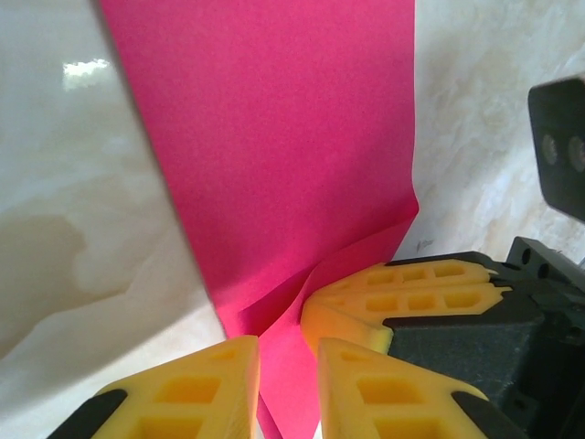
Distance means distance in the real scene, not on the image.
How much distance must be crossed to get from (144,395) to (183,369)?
0.010 m

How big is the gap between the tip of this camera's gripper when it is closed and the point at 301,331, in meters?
0.041

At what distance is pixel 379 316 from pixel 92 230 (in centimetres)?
7.8

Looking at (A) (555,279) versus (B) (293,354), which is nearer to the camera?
(A) (555,279)

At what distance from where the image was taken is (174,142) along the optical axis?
82mm

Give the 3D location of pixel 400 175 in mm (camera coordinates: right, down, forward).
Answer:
(45, -19, 142)

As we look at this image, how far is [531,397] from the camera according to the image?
3.71 inches

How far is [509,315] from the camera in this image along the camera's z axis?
9.1 centimetres

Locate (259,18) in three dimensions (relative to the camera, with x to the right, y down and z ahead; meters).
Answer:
(-0.006, -0.048, 0.084)

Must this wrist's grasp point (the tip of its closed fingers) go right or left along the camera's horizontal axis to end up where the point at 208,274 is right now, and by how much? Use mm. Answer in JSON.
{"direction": "left", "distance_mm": 23}

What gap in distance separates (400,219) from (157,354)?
106mm

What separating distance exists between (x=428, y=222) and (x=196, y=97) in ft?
0.420

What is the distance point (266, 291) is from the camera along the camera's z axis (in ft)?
0.383

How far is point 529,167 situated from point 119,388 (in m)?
0.258

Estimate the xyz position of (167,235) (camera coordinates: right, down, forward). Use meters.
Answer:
(-0.029, 0.003, 0.089)

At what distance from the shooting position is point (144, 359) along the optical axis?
3.87 inches

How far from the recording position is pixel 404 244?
16.4 cm

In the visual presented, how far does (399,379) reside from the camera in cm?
7.0

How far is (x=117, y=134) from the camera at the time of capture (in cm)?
7.4

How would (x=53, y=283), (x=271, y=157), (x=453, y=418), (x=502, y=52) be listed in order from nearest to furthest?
(x=453, y=418)
(x=53, y=283)
(x=271, y=157)
(x=502, y=52)

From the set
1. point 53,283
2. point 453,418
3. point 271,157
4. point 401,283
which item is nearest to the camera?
point 453,418

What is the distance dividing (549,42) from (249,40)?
0.184 metres

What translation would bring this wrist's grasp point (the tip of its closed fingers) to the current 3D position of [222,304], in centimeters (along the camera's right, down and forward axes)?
(-2.0, -1.0, 1.3)

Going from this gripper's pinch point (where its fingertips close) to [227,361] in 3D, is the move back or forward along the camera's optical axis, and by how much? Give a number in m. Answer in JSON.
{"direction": "back", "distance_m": 0.018}

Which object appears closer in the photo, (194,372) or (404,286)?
(194,372)

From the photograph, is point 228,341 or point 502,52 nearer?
point 228,341

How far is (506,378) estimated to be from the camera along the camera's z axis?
0.309 ft
